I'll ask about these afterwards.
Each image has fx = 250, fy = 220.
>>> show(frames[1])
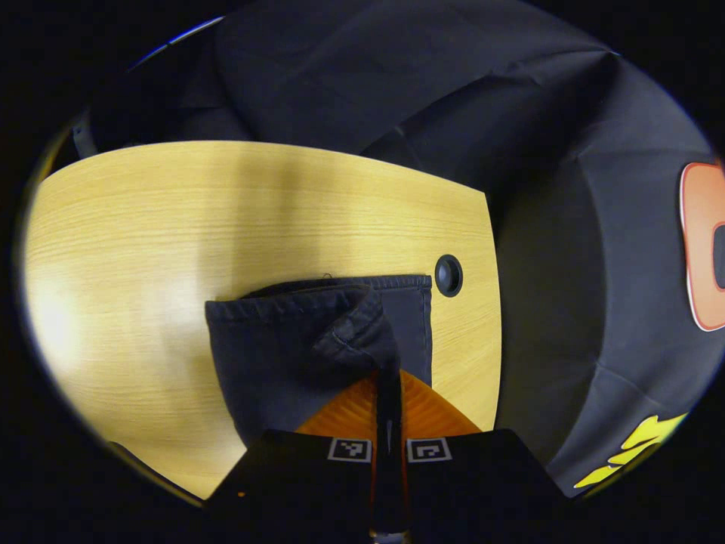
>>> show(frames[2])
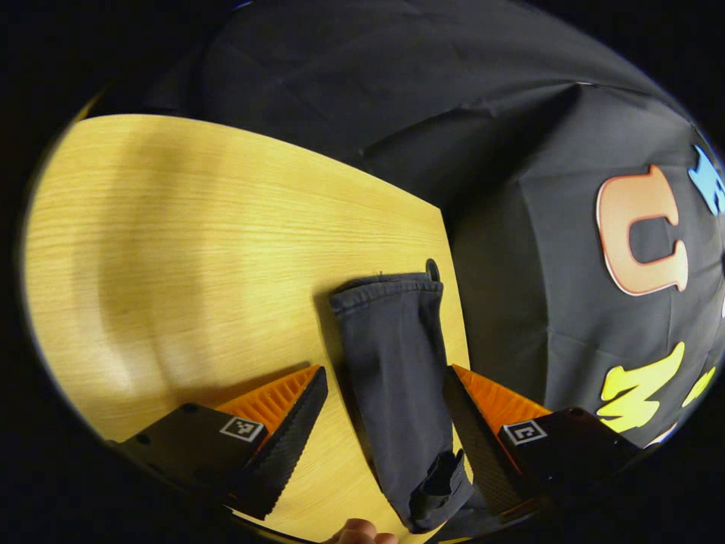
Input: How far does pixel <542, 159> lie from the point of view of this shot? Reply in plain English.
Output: It's 33.5 centimetres away.
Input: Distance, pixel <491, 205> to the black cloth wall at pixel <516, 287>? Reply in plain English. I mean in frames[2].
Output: It's about 20.0 centimetres.
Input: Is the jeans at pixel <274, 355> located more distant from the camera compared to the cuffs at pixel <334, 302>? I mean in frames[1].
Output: No
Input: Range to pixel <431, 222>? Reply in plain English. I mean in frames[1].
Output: Its depth is about 28.6 centimetres.
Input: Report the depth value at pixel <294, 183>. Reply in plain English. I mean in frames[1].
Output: It's about 19.5 centimetres away.
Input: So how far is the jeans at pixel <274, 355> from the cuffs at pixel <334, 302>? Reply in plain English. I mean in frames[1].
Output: Best guess: 6.6 centimetres.
